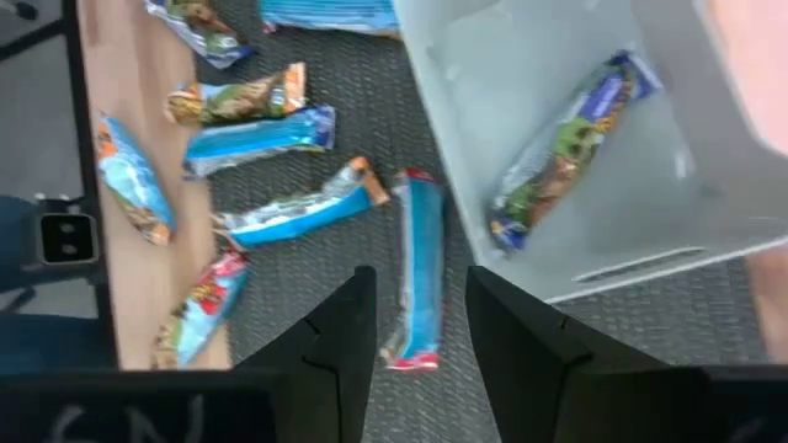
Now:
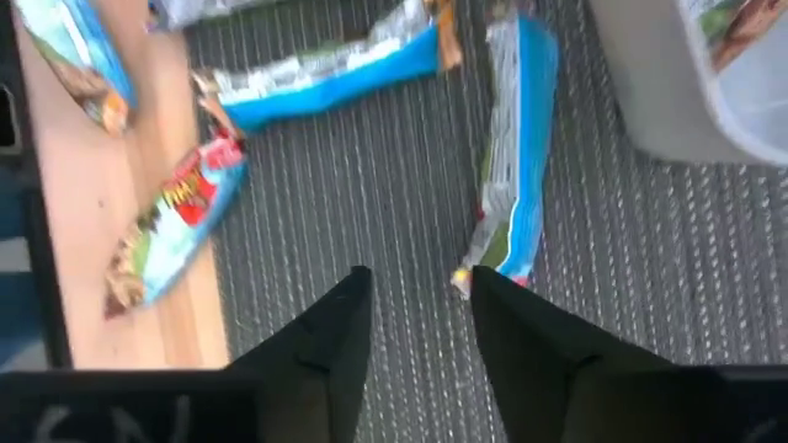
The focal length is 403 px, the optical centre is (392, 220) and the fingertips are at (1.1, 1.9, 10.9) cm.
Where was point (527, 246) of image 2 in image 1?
[423, 336]
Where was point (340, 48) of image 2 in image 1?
[304, 199]
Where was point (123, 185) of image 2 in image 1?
[164, 283]
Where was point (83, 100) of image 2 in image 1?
[139, 227]
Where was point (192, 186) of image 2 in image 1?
[210, 288]
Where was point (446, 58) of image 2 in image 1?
[375, 200]
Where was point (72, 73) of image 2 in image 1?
[133, 211]
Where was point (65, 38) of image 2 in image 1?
[130, 188]
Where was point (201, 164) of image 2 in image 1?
[216, 274]
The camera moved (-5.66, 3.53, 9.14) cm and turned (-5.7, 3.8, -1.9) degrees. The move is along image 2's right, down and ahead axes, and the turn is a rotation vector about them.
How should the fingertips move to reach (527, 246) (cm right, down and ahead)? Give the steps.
Same point in image 1: (423, 336)
Lens distortion: small
Corrected for the turn = (423, 336) rotated by (5.7, -3.8, 1.9) degrees = (393, 294)
Parallax in x = 393 - 527 = -134 px
Pixels from centre = 393 - 392 = 1 px
Depth = (focal length * move right - pixels from centre * move ahead) / parallax = (403 * (-5.66) - 1 * 9.14) / (-134) = (-2280.98 - 9.14) / (-134) = -2290.12 / (-134) = 17.1 cm
Right of the camera = (x - centre x) * depth / focal length = (527 - 392) * 17.1 / 403 = 5.7 cm
Down from the camera = (y - centre y) * depth / focal length = (246 - 220) * 17.1 / 403 = 1.1 cm
Offset = (right, down, depth) - fingertips = (5.7, 1.1, 17.1) - (1.1, 1.9, 10.9) = (4.6, -0.8, 6.2) cm
Between the fingers? no
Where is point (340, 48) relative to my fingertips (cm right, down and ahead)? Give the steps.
Same point in image 1: (304, 199)
Lens distortion: small
Corrected for the turn = (304, 199) rotated by (5.7, -3.8, 1.9) degrees = (276, 154)
Parallax in y = 154 - 48 = 106 px
Pixels from centre = 154 - 220 = -66 px
Depth = (focal length * move down - pixels from centre * move ahead) / parallax = (403 * 3.53 - (-66) * 9.14) / 106 = (1422.59 - (-603.24)) / 106 = 2025.83 / 106 = 19.1 cm
Right of the camera = (x - centre x) * depth / focal length = (340 - 392) * 19.1 / 403 = -2.5 cm
Down from the camera = (y - centre y) * depth / focal length = (48 - 220) * 19.1 / 403 = -8.2 cm
Offset = (right, down, depth) - fingertips = (-2.5, -8.2, 19.1) - (1.1, 1.9, 10.9) = (-3.6, -10.1, 8.2) cm
Between the fingers? no
